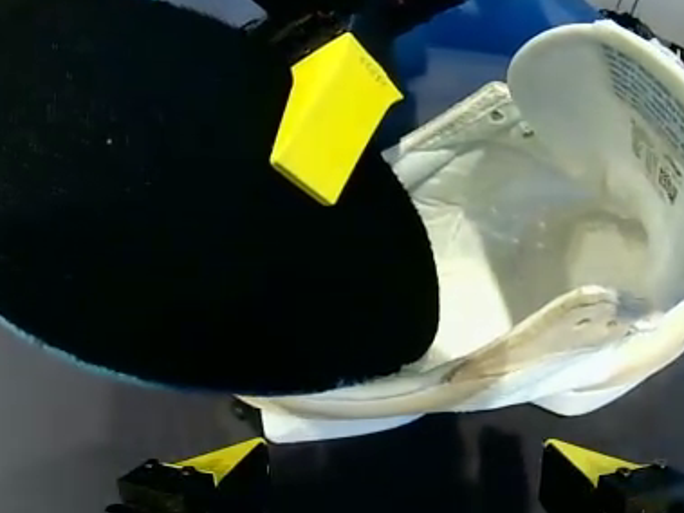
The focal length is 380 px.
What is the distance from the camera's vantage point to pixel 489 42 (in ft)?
1.03

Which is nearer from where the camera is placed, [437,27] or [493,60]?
[493,60]

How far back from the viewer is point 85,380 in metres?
0.20

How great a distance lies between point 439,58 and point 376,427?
0.982 ft

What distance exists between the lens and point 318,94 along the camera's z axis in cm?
8.4

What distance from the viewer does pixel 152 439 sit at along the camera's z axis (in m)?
0.18

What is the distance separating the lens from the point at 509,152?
0.12 metres

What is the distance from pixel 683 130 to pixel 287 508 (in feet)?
0.69

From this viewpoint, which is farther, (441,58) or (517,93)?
(441,58)

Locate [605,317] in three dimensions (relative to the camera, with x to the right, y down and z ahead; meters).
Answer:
(0.068, 0.014, 0.081)

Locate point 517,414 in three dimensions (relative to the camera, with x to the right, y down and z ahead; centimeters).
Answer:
(8.7, 7.9, 16.6)

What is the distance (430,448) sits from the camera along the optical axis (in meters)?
0.17

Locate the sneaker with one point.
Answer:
(592, 205)

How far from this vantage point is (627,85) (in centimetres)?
6.5

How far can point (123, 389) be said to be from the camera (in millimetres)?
197

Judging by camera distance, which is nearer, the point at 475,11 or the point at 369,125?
the point at 369,125

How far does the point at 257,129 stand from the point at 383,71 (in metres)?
0.04

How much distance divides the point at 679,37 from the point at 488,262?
8.979ft
